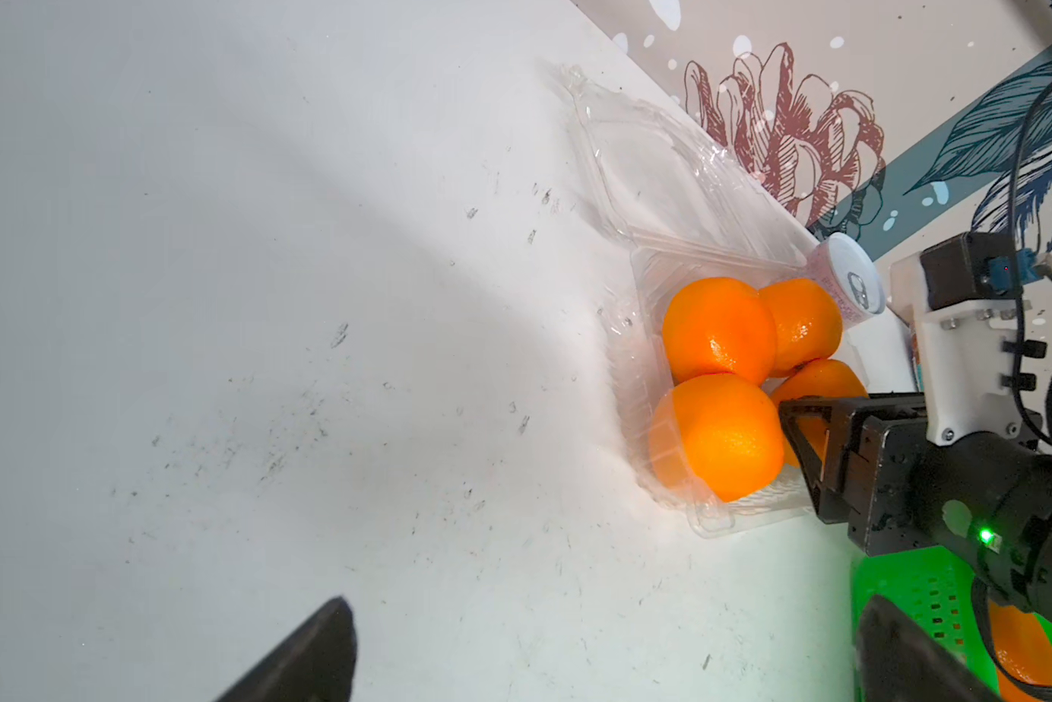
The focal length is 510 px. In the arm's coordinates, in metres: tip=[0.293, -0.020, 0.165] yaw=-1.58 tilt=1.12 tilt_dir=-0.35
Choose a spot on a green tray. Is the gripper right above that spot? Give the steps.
Green tray: at (923, 579)
Going straight down, the gripper lands at: (383, 640)
Offset right in the image ≈ 0.301 m
Offset up in the image ≈ 0.034 m
Image right, in the arm's axes = (cos(yaw), sin(yaw)) = (cos(-1.58), sin(-1.58)) = (-0.009, -1.000)
Image up, in the arm's axes = (-sin(yaw), cos(yaw)) = (1.000, -0.009)
Move = offset right × image right + offset up × image up = 0.301 × (-0.009, -1.000) + 0.034 × (1.000, -0.009) = (0.031, -0.301) m
New position = tip + move = (0.293, -0.020) + (0.031, -0.301) = (0.324, -0.321) m
Distance to move = √(0.031² + (-0.301)²) = 0.303 m
Lined up (within 0.02 m)? 0.303 ≥ 0.02, so no
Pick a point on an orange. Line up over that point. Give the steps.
Orange: at (725, 443)
Going straight down, the gripper lands at: (383, 640)
Offset right in the image ≈ 0.136 m
Offset up in the image ≈ 0.083 m
Image right, in the arm's axes = (cos(yaw), sin(yaw)) = (cos(-1.58), sin(-1.58)) = (-0.009, -1.000)
Image up, in the arm's axes = (-sin(yaw), cos(yaw)) = (1.000, -0.009)
Move = offset right × image right + offset up × image up = 0.136 × (-0.009, -1.000) + 0.083 × (1.000, -0.009) = (0.082, -0.137) m
New position = tip + move = (0.293, -0.020) + (0.082, -0.137) = (0.375, -0.157) m
Distance to move = √(0.082² + (-0.137)²) = 0.160 m
Lined up before moving (within 0.02 m)? 0.160 ≥ 0.02, so no
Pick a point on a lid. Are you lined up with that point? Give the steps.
Lid: at (679, 195)
Going straight down, the gripper lands at: (383, 640)
Offset right in the image ≈ 0.178 m
Offset up in the image ≈ 0.316 m
Image right, in the arm's axes = (cos(yaw), sin(yaw)) = (cos(-1.58), sin(-1.58)) = (-0.009, -1.000)
Image up, in the arm's axes = (-sin(yaw), cos(yaw)) = (1.000, -0.009)
Move = offset right × image right + offset up × image up = 0.178 × (-0.009, -1.000) + 0.316 × (1.000, -0.009) = (0.314, -0.181) m
New position = tip + move = (0.293, -0.020) + (0.314, -0.181) = (0.607, -0.201) m
Distance to move = √(0.314² + (-0.181)²) = 0.362 m
Lined up (within 0.02 m)? 0.362 ≥ 0.02, so no
